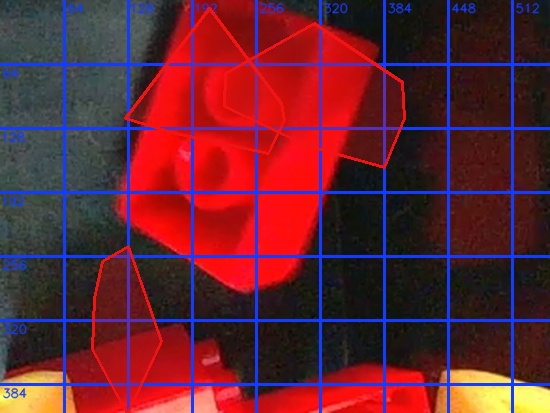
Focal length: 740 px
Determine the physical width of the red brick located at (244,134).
40mm
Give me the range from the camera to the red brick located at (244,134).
141mm
